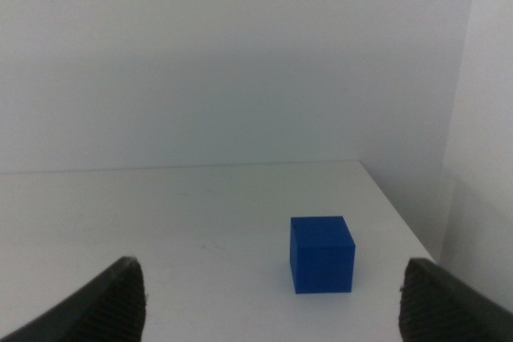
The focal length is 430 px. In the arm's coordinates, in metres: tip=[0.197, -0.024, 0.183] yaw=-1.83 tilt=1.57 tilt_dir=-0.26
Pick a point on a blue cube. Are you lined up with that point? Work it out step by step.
Blue cube: at (322, 245)
Going straight down, the gripper lands: below the picture
Error right in the picture ≈ 0.051 m
Error up in the picture ≈ 0.220 m
Picture right, in the arm's axes = (cos(yaw), sin(yaw)) = (cos(-1.83), sin(-1.83)) = (-0.256, -0.967)
Picture up, in the arm's axes = (-sin(yaw), cos(yaw)) = (0.967, -0.256)
Move = error right * picture right + error up * picture up = 0.051 * (-0.256, -0.967) + 0.220 * (0.967, -0.256) = (0.200, -0.106) m
New position = tip + move = (0.197, -0.024) + (0.200, -0.106) = (0.397, -0.130) m
Length of the move = sqrt(0.200^2 + (-0.106)^2) = 0.226 m
Lined up (within 0.02 m)? 0.226 >= 0.02, so no
